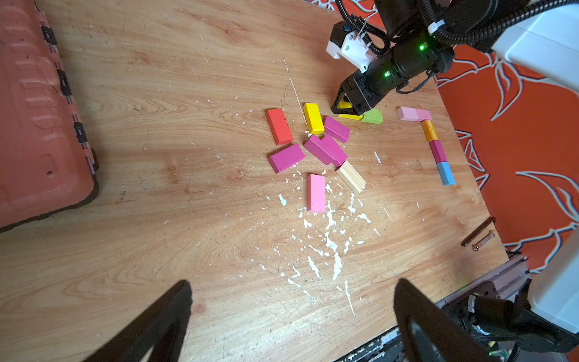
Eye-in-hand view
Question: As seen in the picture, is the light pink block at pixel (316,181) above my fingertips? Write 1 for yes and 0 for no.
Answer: 1.

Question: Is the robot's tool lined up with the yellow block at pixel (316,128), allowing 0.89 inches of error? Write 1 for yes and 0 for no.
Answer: 0

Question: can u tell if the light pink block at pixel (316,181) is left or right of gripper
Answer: That's right.

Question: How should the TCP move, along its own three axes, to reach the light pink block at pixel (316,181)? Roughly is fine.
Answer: Move 2 inches to the right, 3 inches down and 10 inches forward.

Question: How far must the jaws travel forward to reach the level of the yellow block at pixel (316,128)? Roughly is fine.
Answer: 13 inches or so.

